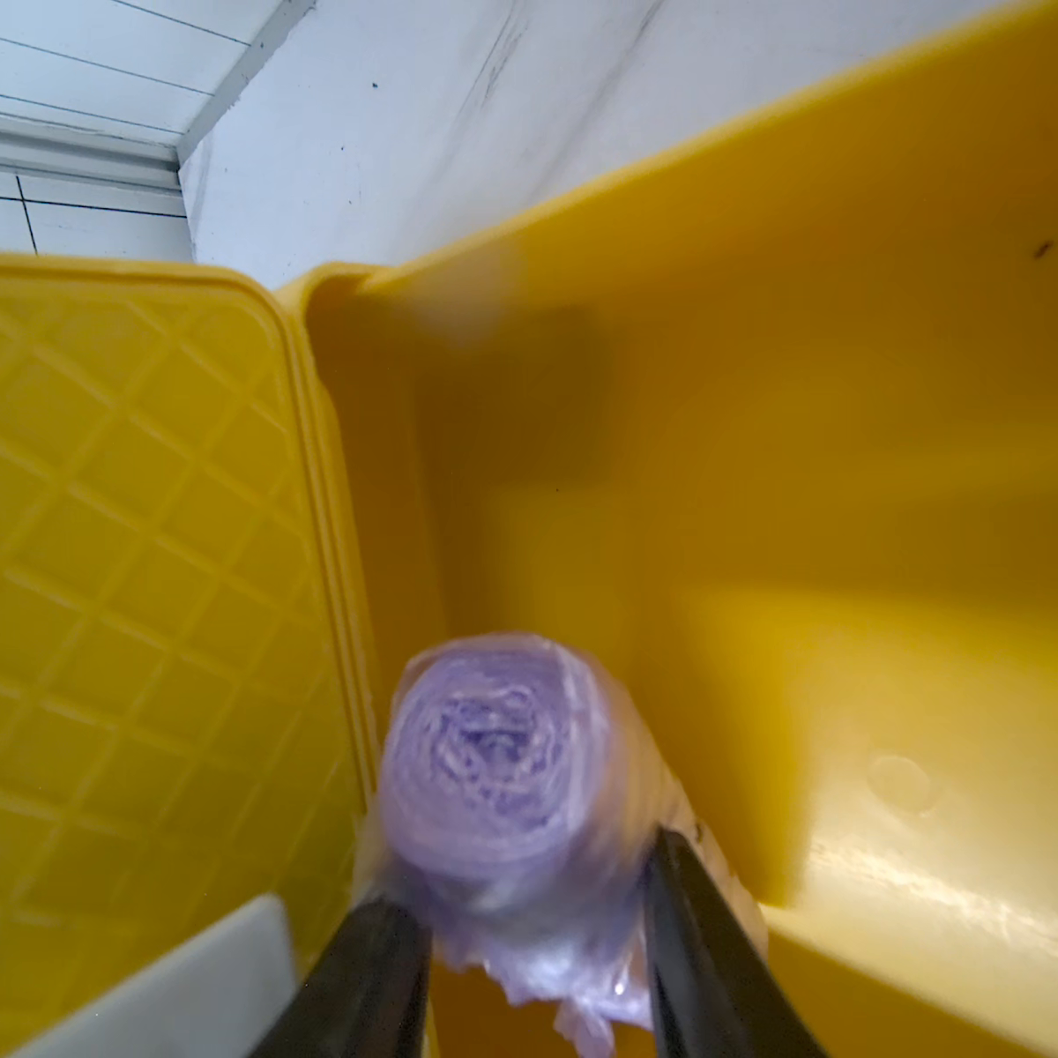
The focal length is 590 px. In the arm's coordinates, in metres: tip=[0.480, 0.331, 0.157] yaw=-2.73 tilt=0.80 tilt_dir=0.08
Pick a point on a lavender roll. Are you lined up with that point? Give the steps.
Lavender roll: at (490, 761)
Where the gripper would land, going straight down: (539, 867)
Gap right in the picture: about -0.002 m
Gap up in the picture: about 0.020 m
Picture right, in the arm's axes = (cos(yaw), sin(yaw)) = (cos(-2.73), sin(-2.73)) = (-0.916, -0.400)
Picture up, in the arm's axes = (-sin(yaw), cos(yaw)) = (0.400, -0.916)
Move = gap right * picture right + gap up * picture up = -0.002 * (-0.916, -0.400) + 0.020 * (0.400, -0.916) = (0.010, -0.018) m
New position = tip + move = (0.480, 0.331) + (0.010, -0.018) = (0.490, 0.313) m
Length of the move = sqrt(0.010^2 + (-0.018)^2) = 0.021 m
Lined up (within 0.02 m)? 0.021 >= 0.02, so no
